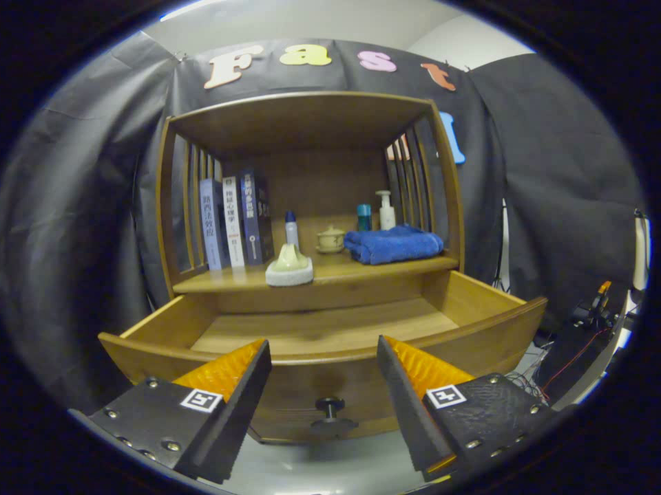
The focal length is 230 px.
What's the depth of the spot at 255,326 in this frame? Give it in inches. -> 16.3
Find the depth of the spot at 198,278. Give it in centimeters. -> 40.3
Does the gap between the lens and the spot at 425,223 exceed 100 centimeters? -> no
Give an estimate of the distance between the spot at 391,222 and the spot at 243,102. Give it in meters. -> 0.522
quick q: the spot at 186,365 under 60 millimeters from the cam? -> no
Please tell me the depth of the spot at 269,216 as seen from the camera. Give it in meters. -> 0.657
